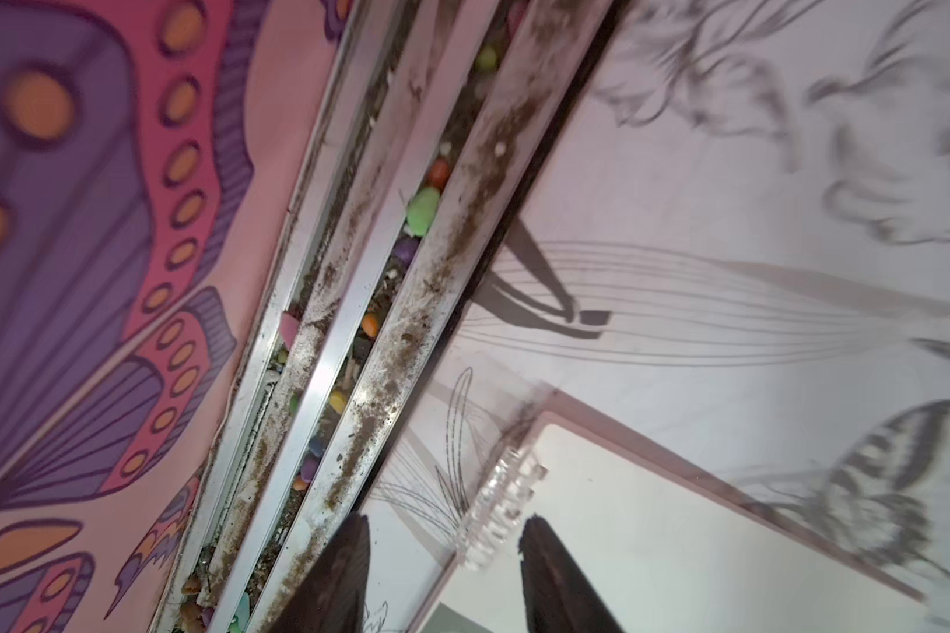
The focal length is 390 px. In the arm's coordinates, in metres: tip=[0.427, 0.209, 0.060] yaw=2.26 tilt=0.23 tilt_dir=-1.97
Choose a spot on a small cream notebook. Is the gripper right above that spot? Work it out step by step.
Small cream notebook: at (724, 589)
Where the gripper would land: (462, 433)
Gap right in the image ≈ 0.095 m
Gap up in the image ≈ -0.053 m
Image right, in the arm's axes = (cos(yaw), sin(yaw)) = (cos(2.26), sin(2.26)) = (-0.636, 0.772)
Image up, in the arm's axes = (-sin(yaw), cos(yaw)) = (-0.772, -0.636)
Move = gap right × image right + gap up × image up = 0.095 × (-0.636, 0.772) + (-0.053) × (-0.772, -0.636) = (-0.020, 0.107) m
Goal = tip + move = (0.427, 0.209) + (-0.020, 0.107) = (0.407, 0.316) m
Length of the move = √((-0.020)² + 0.107²) = 0.109 m
Lined up (within 0.02 m)? 0.109 ≥ 0.02, so no
